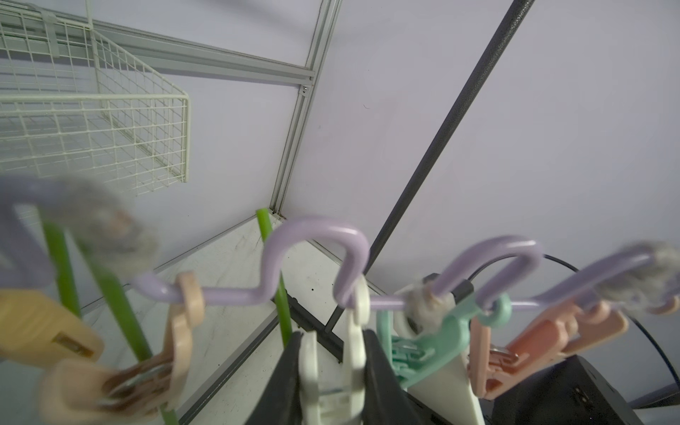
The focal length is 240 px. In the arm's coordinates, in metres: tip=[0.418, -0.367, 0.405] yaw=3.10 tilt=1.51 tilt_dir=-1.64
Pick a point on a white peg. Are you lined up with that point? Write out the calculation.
White peg: pixel (355, 323)
Going straight down, the gripper lands at: (334, 344)
Offset right in the picture ≈ 0.002 m
Offset up in the picture ≈ -0.002 m
Picture right, in the arm's axes = (cos(yaw), sin(yaw)) = (cos(3.10), sin(3.10)) = (-0.999, 0.042)
Picture up, in the arm's axes = (-sin(yaw), cos(yaw)) = (-0.042, -0.999)
Move = offset right × picture right + offset up × picture up = 0.002 × (-0.999, 0.042) + (-0.002) × (-0.042, -0.999) = (-0.002, 0.002) m
Goal = tip + move = (0.418, -0.367) + (-0.002, 0.002) = (0.416, -0.365) m
Distance to move = √((-0.002)² + 0.002²) = 0.003 m
Lined up (within 0.02 m)? 0.003 < 0.02, so yes
